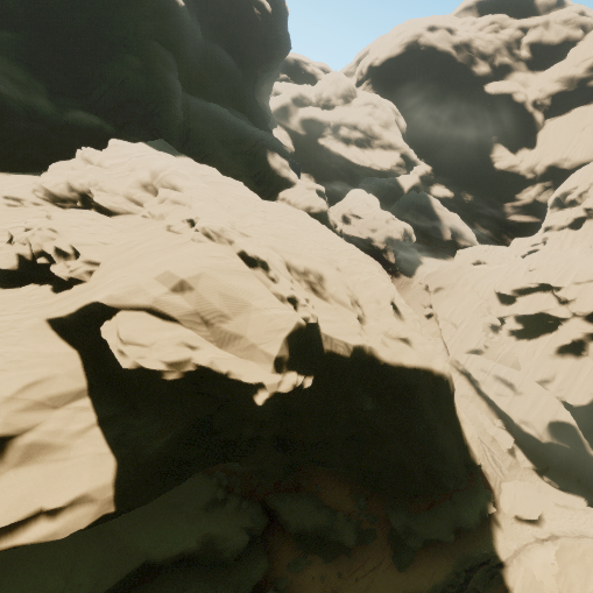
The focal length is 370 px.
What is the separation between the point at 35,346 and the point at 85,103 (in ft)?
99.8

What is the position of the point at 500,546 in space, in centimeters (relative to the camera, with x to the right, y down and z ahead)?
(1424, 1746, 2488)

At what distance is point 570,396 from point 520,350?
6837 millimetres

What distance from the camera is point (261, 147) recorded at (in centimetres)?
4713

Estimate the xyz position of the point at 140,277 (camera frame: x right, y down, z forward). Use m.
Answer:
(-5.67, -0.67, 14.12)

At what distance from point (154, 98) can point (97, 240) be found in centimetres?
2545

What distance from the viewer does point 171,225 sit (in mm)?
18814

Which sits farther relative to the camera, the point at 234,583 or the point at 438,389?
the point at 438,389

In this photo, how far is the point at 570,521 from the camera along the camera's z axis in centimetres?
2807

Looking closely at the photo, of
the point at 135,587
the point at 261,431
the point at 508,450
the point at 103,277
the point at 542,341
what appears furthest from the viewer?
the point at 542,341

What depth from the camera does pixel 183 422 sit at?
13731 millimetres

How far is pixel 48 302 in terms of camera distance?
48.1 ft

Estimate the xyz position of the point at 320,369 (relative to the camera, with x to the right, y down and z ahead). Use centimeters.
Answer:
(121, 349, 1757)

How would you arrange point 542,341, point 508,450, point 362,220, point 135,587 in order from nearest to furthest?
point 135,587
point 508,450
point 542,341
point 362,220

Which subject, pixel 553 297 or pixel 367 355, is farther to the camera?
pixel 553 297

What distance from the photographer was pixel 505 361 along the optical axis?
38160 mm

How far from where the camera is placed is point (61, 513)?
9.97 metres

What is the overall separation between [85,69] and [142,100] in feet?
18.5

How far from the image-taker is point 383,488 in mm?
23585

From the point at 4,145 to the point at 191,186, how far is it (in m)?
15.4

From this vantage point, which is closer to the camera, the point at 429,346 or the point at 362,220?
the point at 429,346

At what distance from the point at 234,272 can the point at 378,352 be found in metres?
9.50

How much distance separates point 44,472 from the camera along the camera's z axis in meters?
10.3
